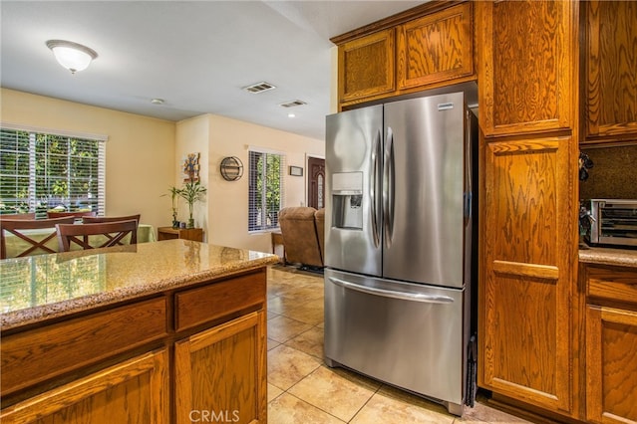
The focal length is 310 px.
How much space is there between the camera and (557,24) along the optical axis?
159 cm

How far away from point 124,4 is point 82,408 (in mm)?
2439

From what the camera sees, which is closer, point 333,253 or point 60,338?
point 60,338

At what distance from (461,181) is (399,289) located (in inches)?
27.7

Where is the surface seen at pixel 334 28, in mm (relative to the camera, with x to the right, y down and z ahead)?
(118, -1355, 2307)

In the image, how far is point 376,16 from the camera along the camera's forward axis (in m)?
2.13

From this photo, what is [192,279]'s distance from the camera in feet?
3.62

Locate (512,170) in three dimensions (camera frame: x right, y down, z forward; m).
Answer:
(1.06, -0.23, 1.70)

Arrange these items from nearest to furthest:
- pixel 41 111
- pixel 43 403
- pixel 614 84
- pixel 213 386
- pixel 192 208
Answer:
pixel 43 403 < pixel 213 386 < pixel 614 84 < pixel 41 111 < pixel 192 208

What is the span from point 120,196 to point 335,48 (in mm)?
4062

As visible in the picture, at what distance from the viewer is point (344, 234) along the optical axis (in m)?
2.06

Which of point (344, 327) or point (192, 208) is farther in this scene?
point (192, 208)

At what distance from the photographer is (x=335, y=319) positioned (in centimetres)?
215

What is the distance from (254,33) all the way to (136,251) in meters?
1.94

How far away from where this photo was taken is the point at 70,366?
86 cm

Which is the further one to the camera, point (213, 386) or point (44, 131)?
point (44, 131)

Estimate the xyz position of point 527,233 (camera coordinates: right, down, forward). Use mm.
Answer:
(1118, 115, 1667)

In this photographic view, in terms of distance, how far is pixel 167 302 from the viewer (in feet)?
3.55

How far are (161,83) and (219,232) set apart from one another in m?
2.37

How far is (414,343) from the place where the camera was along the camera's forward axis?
180 centimetres

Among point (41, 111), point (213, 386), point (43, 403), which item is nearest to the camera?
point (43, 403)

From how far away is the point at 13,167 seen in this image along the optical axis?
3890 millimetres

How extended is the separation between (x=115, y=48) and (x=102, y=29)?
332 millimetres
